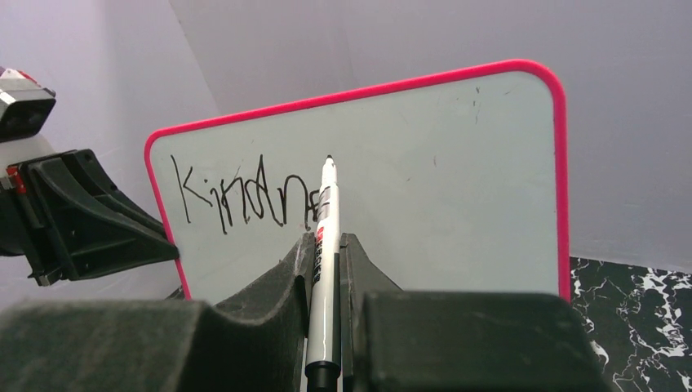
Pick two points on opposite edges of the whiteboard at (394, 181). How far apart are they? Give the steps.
Real size: about 29.5 cm
Endpoints: (152, 184), (566, 179)
Apparent size = sqrt((566 - 152)^2 + (184 - 179)^2) = 414 px
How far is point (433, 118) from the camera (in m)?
0.204
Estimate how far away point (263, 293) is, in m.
0.082
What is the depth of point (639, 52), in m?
0.434
